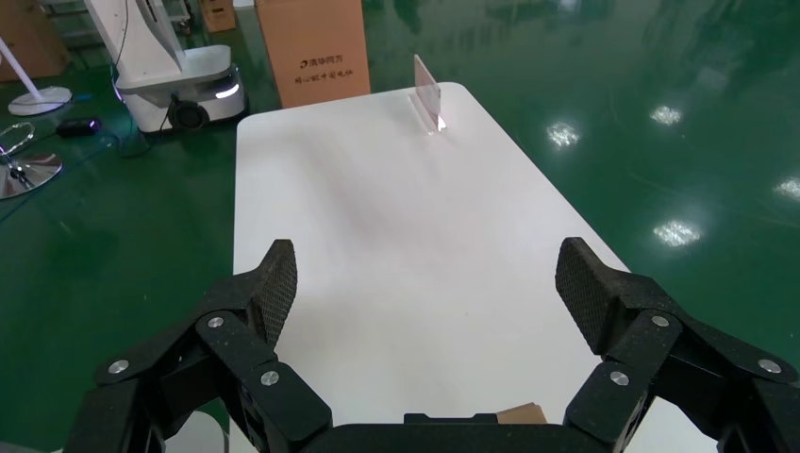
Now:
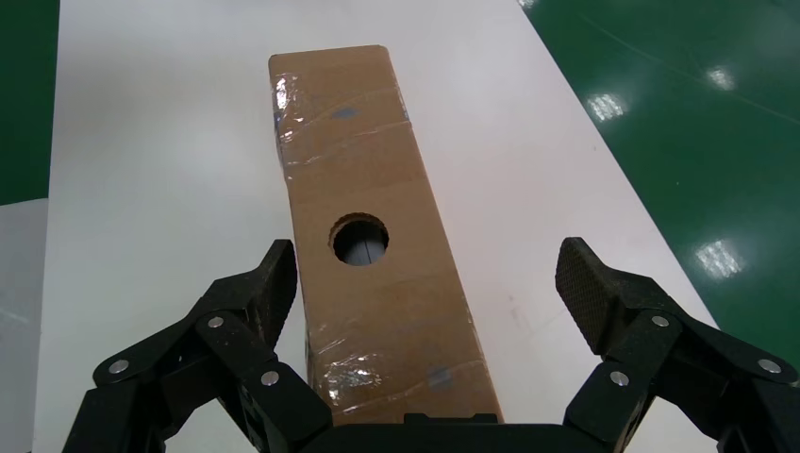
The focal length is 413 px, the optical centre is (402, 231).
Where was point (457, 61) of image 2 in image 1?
[544, 284]
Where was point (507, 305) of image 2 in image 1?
out of view
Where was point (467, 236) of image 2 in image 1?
out of view
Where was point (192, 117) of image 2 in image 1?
[332, 360]
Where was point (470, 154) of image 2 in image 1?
[574, 377]
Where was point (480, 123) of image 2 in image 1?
[577, 344]
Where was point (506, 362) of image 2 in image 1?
out of view
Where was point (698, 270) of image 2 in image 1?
out of view
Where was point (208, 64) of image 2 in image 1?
[340, 309]
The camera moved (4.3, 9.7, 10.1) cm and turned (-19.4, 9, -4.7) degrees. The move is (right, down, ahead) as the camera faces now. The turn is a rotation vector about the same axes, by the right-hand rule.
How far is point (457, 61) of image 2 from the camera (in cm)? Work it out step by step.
In image 1: (544, 284)
Lens distortion: small
Without the rotation = (544, 284) rotated by (19.4, -9, 4.7) degrees = (476, 152)
Shift in y = 152 − 61 = 91 px
Pixels from centre = 152 − 231 = -79 px
Depth = (focal length × move down − pixels from centre × move ahead) / shift = (413 × 9.7 − (-79) × 10.1) / 91 = (4006.1 − (-797.9)) / 91 = 4804 / 91 = 52.8 cm
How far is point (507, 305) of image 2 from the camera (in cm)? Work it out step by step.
In image 1: out of view, so can't triangulate
Depth by eye ≈ 38.9 cm
